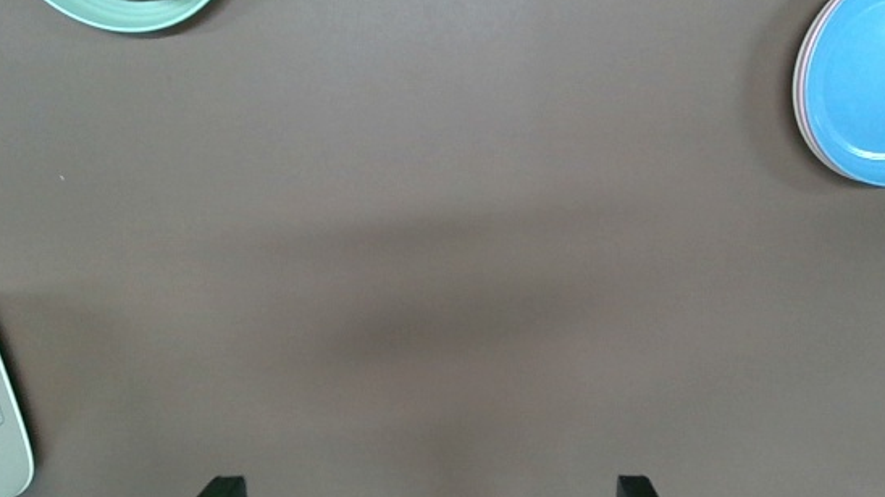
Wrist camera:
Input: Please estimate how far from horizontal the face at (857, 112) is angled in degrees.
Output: 1
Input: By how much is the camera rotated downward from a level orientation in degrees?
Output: 74
